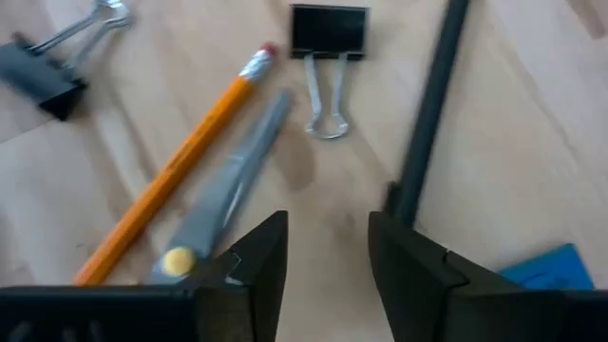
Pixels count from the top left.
If you push the black pen at (429, 104) sideways from its left side, as seen from the camera, does it move away from the gripper or toward the gripper?

away from the gripper

Panning a tight window horizontally from the orange pencil at (176, 162) toward the black pen at (429, 104): is that a pan to the right or left?

right

